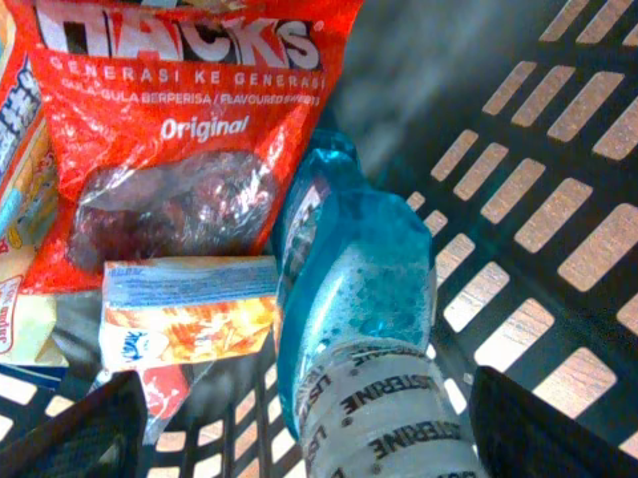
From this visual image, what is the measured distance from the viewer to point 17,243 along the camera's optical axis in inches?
7.00

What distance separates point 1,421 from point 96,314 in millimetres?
68

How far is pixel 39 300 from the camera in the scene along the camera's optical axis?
0.191 meters

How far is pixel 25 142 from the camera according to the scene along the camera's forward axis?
0.171 meters

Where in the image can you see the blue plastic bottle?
(362, 294)

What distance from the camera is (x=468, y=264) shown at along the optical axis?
17.2cm

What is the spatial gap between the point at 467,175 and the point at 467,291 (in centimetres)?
5.5

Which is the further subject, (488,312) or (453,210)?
(453,210)

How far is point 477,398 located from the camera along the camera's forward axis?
93 mm

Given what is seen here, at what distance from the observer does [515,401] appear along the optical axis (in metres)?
0.079

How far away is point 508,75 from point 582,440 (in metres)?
0.166

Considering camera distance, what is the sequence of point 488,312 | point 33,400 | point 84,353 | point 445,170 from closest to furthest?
point 488,312, point 445,170, point 33,400, point 84,353

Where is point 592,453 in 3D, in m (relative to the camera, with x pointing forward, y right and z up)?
(0.064, 0.040, -0.032)

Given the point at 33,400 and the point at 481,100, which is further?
the point at 33,400

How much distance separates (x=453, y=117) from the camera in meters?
0.208

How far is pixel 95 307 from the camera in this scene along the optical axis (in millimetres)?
239

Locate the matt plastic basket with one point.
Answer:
(577,173)

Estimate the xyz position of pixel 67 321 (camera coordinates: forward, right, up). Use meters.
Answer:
(0.240, -0.143, -0.047)
